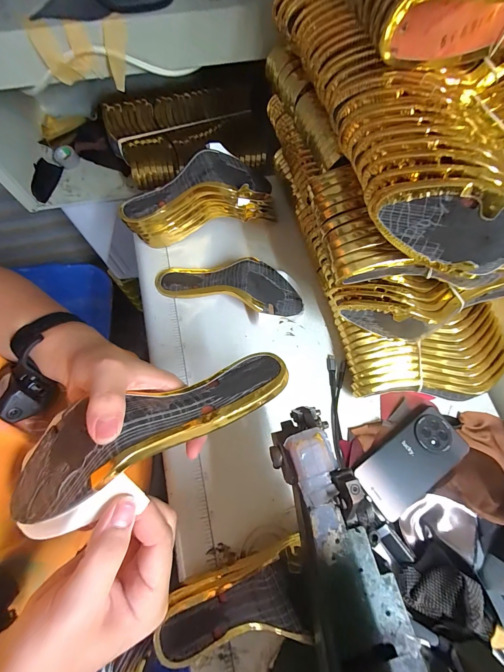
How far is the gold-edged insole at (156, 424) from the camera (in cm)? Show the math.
Edges: (21, 466), (283, 390)
True size across the view ~ 22.8 cm
Size in the image = sqrt((283 - 21)**2 + (466 - 390)**2) = 273 px
Focal length ~ 290 px
Distance = focal length * true size / size in the image = 290 * 22.8 / 273 = 24.2 cm
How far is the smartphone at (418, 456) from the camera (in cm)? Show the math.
Edges: (369, 498), (450, 424)
True size across the view ~ 15.4 cm
Size in the image = sqrt((450 - 369)**2 + (498 - 424)**2) = 110 px
Distance = focal length * true size / size in the image = 290 * 15.4 / 110 = 40.6 cm
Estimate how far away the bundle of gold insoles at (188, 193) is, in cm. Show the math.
Edges: (120, 217), (268, 180)
True size across the view ~ 25.6 cm
Size in the image = sqrt((268 - 120)**2 + (217 - 180)**2) = 153 px
Distance = focal length * true size / size in the image = 290 * 25.6 / 153 = 48.5 cm
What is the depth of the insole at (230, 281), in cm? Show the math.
Edges: (155, 279), (303, 305)
True size across the view ~ 25.0 cm
Size in the image = sqrt((303 - 155)**2 + (305 - 279)**2) = 150 px
Distance = focal length * true size / size in the image = 290 * 25.0 / 150 = 48.3 cm
